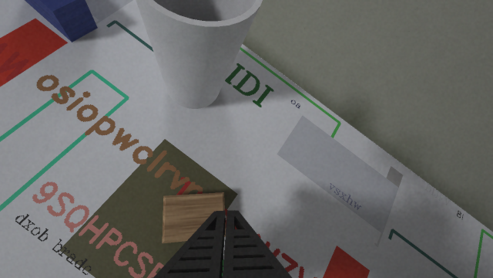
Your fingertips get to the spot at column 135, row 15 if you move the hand 8.7 centimetres left, 9.9 centimetres up and 15.5 centimetres forward.
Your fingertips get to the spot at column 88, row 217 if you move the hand 9.3 centimetres left, 3.1 centimetres down and 3.9 centimetres forward.
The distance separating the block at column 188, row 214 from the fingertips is 5.5 centimetres.
